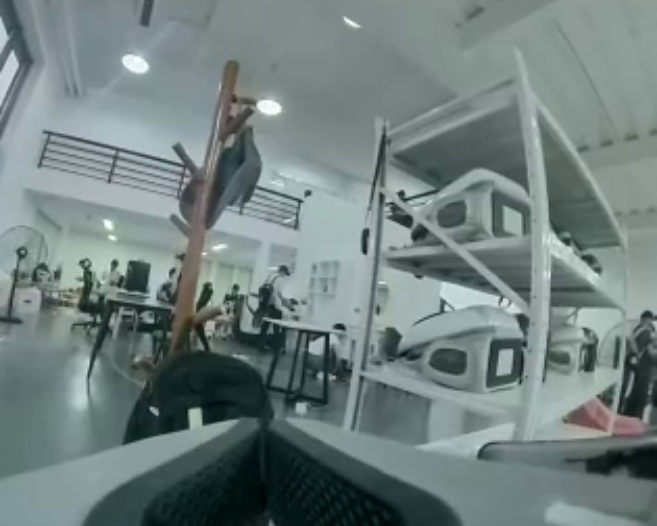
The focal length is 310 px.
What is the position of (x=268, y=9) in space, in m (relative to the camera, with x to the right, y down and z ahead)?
(-0.672, -3.477, 3.599)

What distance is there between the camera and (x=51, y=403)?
1505mm

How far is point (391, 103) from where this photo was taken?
5.324 meters

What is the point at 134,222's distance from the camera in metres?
5.054

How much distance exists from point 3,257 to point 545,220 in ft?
18.683

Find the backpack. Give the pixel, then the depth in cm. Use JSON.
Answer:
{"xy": [192, 393], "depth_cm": 46.0}

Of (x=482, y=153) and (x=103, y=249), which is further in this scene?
(x=103, y=249)

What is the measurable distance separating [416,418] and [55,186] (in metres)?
6.699

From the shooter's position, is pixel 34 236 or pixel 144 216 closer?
pixel 34 236

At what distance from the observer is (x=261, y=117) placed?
590.9 cm

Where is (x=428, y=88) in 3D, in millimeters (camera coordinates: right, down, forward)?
(1716, -2817, 4857)

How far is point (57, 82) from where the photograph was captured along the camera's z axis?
13.369 ft

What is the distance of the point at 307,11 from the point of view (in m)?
3.653

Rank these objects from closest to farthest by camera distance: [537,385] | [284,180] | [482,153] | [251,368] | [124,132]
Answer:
[251,368], [537,385], [482,153], [124,132], [284,180]

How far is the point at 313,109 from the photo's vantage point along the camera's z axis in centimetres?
577.4

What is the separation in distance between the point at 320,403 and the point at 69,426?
2180mm

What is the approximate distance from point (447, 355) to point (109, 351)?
11.919ft

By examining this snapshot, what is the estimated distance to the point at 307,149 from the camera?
22.165 ft
